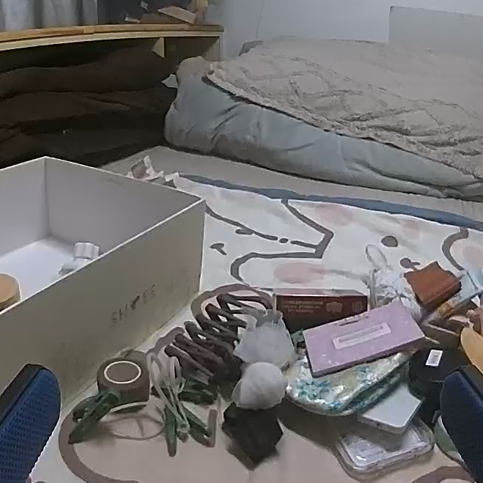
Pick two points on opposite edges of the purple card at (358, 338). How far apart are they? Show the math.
Real size: about 9.6 cm
Edges: (308, 355), (415, 320)
Apparent size = sqrt((415 - 308)^2 + (355 - 320)^2) = 113 px
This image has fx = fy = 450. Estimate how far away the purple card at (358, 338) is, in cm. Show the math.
Distance = focal length * real size / apparent size = 450 * 9.6 / 113 = 38.2 cm
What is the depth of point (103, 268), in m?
0.344
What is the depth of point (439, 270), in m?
0.480
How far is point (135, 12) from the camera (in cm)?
130.9
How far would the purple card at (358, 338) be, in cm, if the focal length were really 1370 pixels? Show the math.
Distance = focal length * real size / apparent size = 1370 * 9.6 / 113 = 116.4 cm
